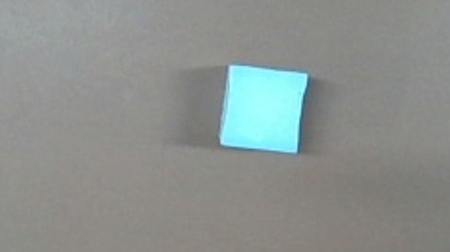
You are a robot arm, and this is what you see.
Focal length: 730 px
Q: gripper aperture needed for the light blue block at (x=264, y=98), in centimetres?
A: 5.8
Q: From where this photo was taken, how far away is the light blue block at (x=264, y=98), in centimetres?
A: 56.5
